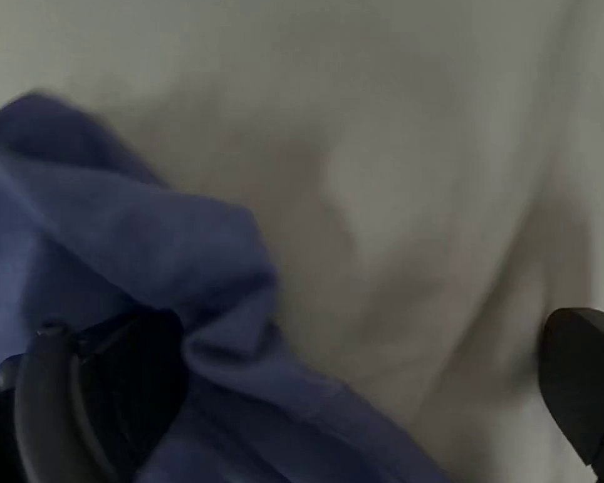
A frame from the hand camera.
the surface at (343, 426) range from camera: 7.1 centimetres.
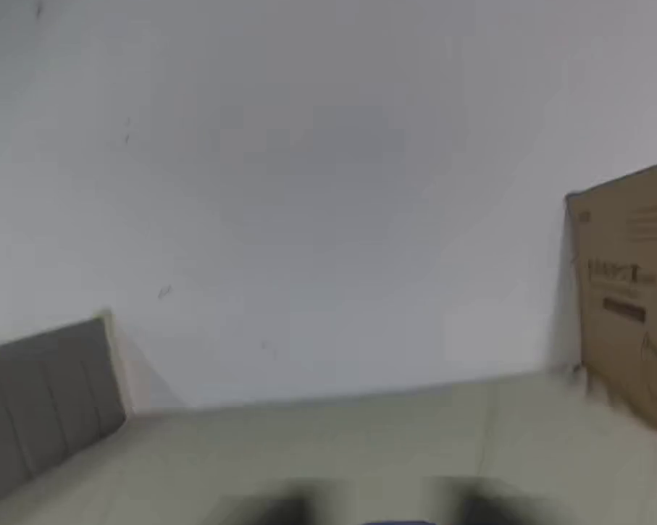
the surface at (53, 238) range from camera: 141.1 centimetres.
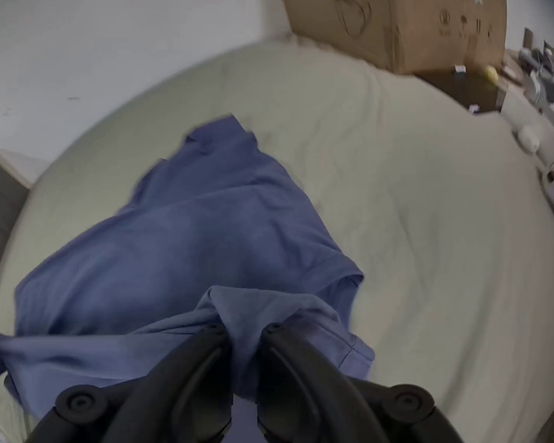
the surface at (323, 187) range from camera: 22.9 centimetres.
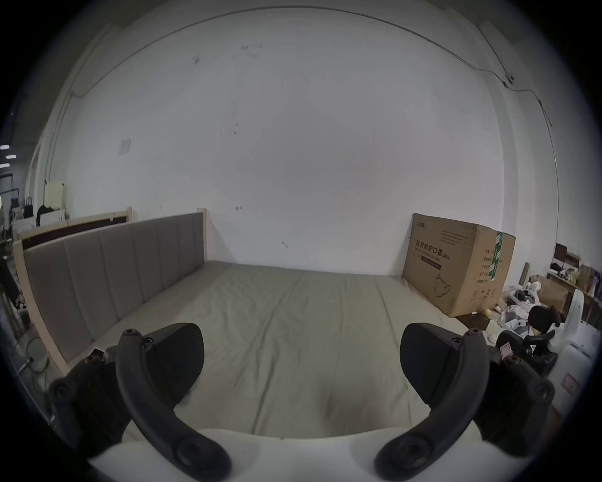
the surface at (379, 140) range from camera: 104.7 centimetres.
